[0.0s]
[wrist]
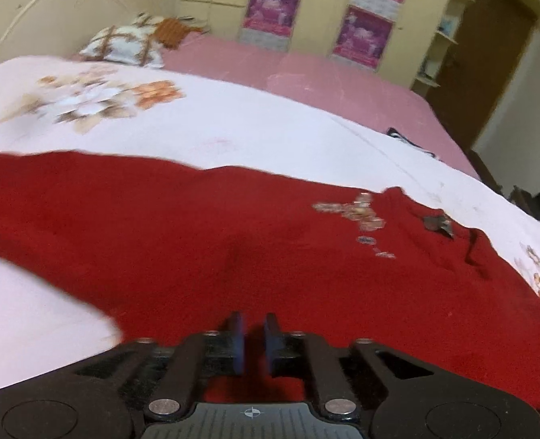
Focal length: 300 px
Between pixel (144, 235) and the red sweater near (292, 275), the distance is 100 millimetres.
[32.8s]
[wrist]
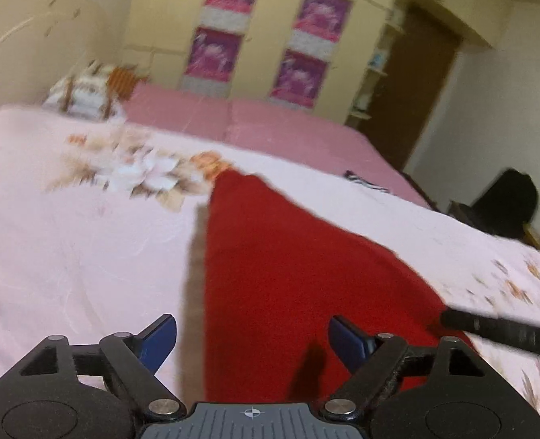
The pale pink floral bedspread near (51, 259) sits 166 millimetres from the camera.
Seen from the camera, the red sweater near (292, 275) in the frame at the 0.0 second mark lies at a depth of 189 millimetres.
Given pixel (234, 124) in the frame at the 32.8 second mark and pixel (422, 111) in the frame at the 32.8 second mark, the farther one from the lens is pixel (422, 111) in the frame at the 32.8 second mark.
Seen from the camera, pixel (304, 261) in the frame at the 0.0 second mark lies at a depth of 200 millimetres.
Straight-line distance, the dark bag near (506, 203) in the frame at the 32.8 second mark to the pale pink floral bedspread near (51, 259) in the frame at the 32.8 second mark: 2780 millimetres.
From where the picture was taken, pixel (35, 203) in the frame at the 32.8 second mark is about 200 millimetres away.
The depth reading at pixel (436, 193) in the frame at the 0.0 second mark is 342 millimetres.
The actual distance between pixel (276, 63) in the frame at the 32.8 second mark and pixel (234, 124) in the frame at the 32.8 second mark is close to 1283 millimetres.
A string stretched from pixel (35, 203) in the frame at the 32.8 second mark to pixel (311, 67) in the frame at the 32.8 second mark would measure 2517 millimetres.
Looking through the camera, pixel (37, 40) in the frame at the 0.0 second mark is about 805 millimetres away.
